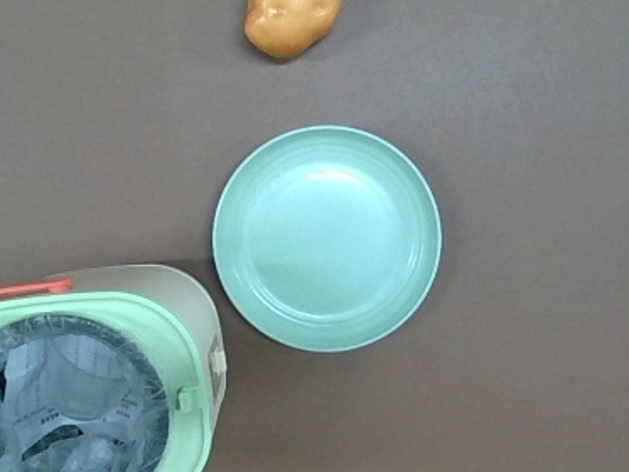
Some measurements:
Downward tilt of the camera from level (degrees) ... 83
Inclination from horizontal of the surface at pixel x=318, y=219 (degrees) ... 1
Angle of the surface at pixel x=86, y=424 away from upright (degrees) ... 80
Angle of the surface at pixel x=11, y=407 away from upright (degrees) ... 70
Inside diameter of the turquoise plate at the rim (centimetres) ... 18.8
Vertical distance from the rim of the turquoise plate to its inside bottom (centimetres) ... 1.7
